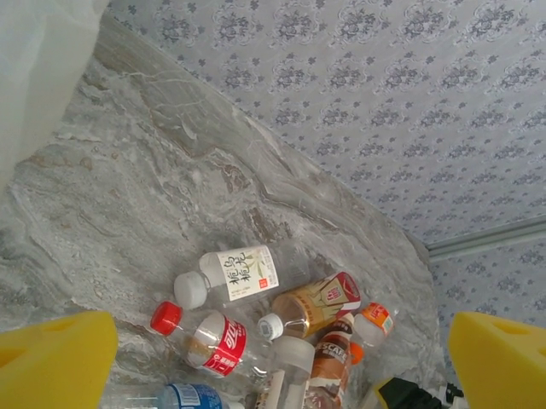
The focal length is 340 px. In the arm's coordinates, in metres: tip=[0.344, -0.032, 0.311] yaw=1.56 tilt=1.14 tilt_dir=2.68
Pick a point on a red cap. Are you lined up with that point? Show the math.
Red cap: at (167, 315)
Spot straight below the gripper: (42, 370)
Error right in the image ~ 0.085 m
Error up in the image ~ 0.051 m
Image right, in the arm's axes = (cos(yaw), sin(yaw)) = (cos(1.56), sin(1.56)) = (0.011, 1.000)
Image up, in the arm's axes = (-sin(yaw), cos(yaw)) = (-1.000, 0.011)
Move = error right * image right + error up * image up = 0.085 * (0.011, 1.000) + 0.051 * (-1.000, 0.011) = (-0.050, 0.086) m
New position = tip + move = (0.344, -0.032) + (-0.050, 0.086) = (0.294, 0.054) m
Distance to move = sqrt((-0.050)**2 + 0.086**2) = 0.099 m
Lined up (within 0.02 m)? 0.099 >= 0.02, so no
